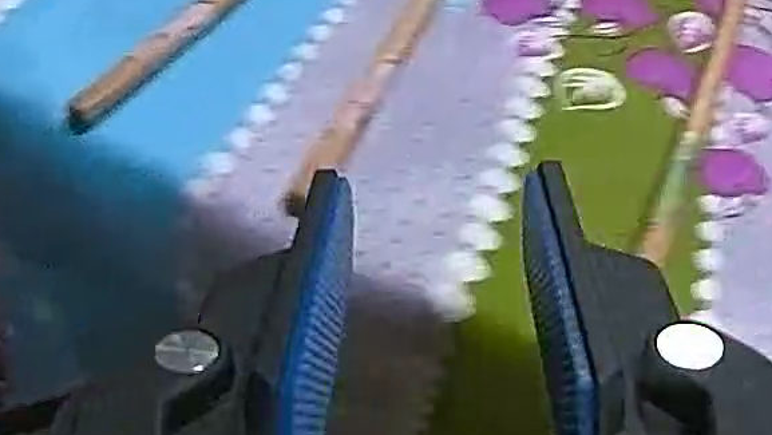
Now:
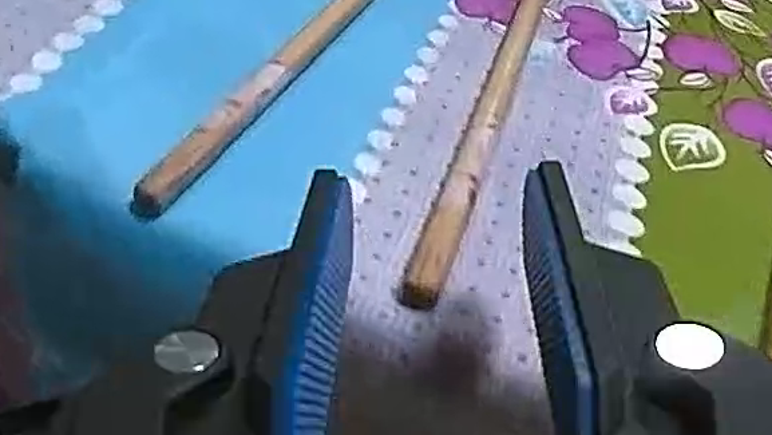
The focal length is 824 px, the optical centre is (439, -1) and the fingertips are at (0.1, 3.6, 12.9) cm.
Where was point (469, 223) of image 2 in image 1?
[358, 144]
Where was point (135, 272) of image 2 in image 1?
[77, 185]
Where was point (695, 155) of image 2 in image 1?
[591, 97]
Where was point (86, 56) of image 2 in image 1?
out of view
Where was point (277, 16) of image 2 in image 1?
out of view
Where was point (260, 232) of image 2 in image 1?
[173, 146]
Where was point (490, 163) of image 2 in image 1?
[385, 95]
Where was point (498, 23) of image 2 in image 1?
out of view
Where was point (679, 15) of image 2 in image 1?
out of view
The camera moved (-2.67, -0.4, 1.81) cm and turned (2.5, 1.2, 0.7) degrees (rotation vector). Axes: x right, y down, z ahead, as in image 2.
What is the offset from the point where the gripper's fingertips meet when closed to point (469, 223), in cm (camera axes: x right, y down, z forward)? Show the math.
Same point in image 1: (358, 144)
Lens distortion: small
Corrected for the turn = (358, 144) rotated by (-2.5, -1.2, -0.7) degrees = (342, 183)
Parallax in x = 342 - 469 = -127 px
Pixels from centre = 342 - 439 = -97 px
Depth = (focal length * move right - pixels from centre * move ahead) / parallax = (824 * (-2.67) - (-97) * 1.81) / (-127) = (-2200.08 - (-175.57)) / (-127) = -2024.51 / (-127) = 15.9 cm
Right of the camera = (x - centre x) * depth / focal length = (469 - 439) * 15.9 / 824 = 0.6 cm
Down from the camera = (y - centre y) * depth / focal length = (223 - (-1)) * 15.9 / 824 = 4.3 cm
Offset = (right, down, depth) - fingertips = (0.6, 4.3, 15.9) - (0.1, 3.6, 12.9) = (0.5, 0.7, 3.0) cm
If I closed now, would that point be between the fingertips? no
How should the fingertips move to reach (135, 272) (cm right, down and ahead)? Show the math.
Same point in image 1: (77, 185)
Lens distortion: too large to triangulate
Depth: about 14.3 cm
Right of the camera: about -5.8 cm
Down from the camera: about 5.2 cm
Offset = (right, down, depth) - fingertips = (-5.8, 5.2, 14.3) - (0.1, 3.6, 12.9) = (-5.9, 1.6, 1.4) cm
If I closed now, would that point be between the fingertips? no
